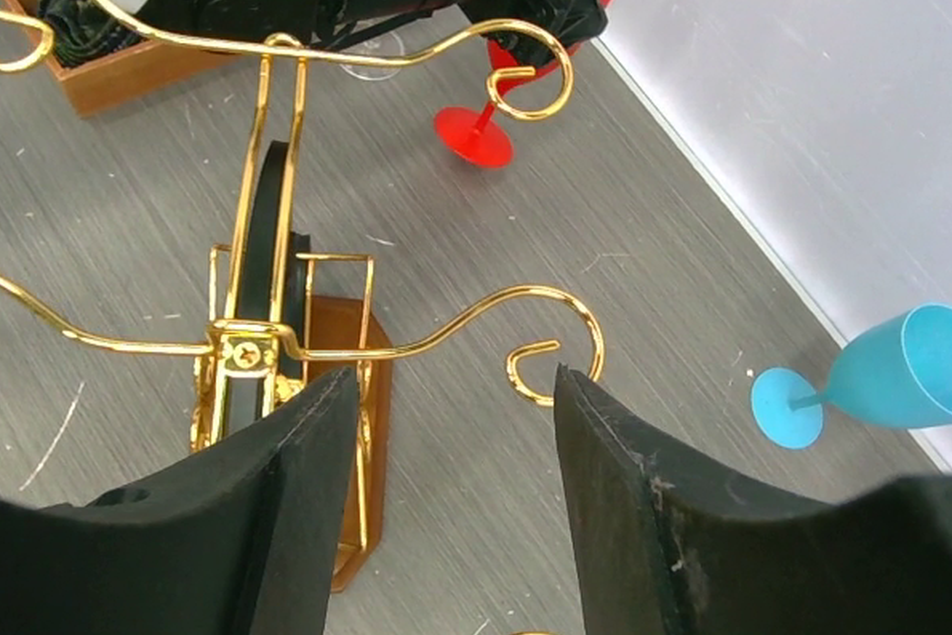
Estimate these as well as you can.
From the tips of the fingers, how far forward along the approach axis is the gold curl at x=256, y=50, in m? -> 0.163 m
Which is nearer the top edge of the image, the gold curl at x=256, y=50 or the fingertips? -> the gold curl at x=256, y=50
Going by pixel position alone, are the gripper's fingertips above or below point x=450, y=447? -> above
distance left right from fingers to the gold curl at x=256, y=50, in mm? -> left: 83 mm
